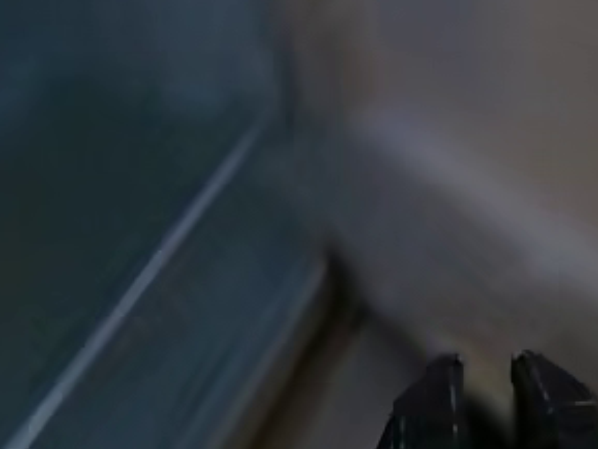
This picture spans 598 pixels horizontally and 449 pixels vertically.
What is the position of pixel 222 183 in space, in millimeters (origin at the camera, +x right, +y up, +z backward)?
(-62, 35, -741)

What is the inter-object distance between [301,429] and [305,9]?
463 millimetres

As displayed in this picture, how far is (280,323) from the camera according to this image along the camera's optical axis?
879 mm

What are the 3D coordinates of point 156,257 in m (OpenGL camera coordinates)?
(-0.110, -0.027, -0.690)

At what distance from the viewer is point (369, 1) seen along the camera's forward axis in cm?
61.8

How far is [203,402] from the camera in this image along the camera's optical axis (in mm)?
803

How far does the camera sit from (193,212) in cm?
71.8

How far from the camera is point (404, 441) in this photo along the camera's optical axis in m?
0.084

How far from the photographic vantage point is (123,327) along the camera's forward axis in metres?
0.670

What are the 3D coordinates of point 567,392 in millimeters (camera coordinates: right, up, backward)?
(28, -18, -84)

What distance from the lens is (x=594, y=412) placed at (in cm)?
8.1

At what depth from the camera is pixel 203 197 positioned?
733 millimetres

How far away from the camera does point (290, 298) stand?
0.888m
